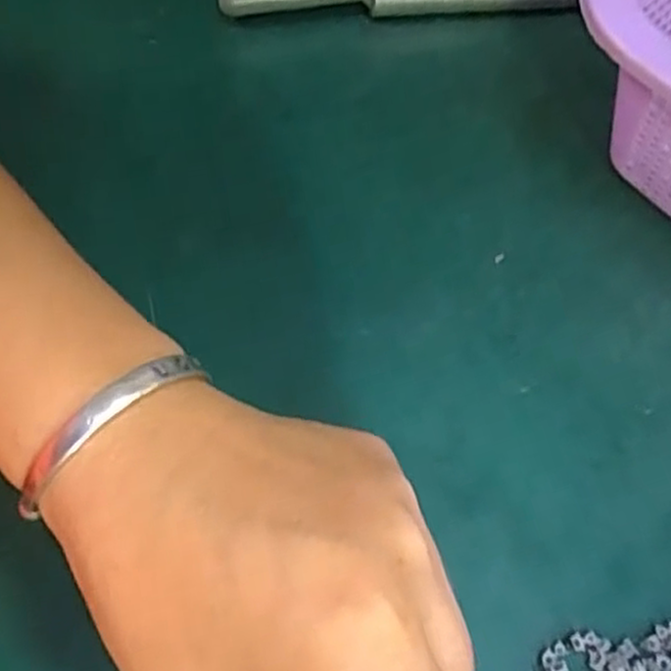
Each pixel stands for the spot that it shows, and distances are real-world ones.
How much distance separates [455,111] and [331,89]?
0.161 feet

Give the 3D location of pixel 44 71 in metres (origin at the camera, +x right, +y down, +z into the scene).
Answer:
(-0.115, -0.104, 0.289)

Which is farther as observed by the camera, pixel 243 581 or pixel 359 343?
pixel 359 343

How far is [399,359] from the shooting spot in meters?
0.241

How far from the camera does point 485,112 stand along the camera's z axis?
0.281 metres

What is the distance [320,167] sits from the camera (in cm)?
27.3

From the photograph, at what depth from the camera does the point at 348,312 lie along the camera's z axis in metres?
0.247

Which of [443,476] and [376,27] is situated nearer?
[443,476]

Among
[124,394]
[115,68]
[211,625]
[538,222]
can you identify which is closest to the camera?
[211,625]

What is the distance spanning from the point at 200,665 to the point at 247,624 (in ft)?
0.051

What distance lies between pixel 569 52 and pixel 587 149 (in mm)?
45

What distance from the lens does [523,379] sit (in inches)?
9.45

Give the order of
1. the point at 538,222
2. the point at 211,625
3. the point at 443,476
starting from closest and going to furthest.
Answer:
the point at 211,625 < the point at 443,476 < the point at 538,222

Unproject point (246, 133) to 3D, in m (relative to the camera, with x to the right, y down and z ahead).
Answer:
(-0.034, -0.077, 0.282)

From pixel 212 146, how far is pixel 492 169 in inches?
4.07

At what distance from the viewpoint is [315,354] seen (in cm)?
24.1

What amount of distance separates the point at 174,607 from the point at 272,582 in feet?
0.068

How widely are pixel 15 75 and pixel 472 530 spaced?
0.775 feet

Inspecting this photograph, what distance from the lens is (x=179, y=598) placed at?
0.153 meters

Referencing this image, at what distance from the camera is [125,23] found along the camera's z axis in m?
0.306

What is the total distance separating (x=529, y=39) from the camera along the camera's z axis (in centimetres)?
29.8

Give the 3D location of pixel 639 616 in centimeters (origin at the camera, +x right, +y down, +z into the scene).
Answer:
(8.3, 7.7, 21.3)

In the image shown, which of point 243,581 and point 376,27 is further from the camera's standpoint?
point 376,27
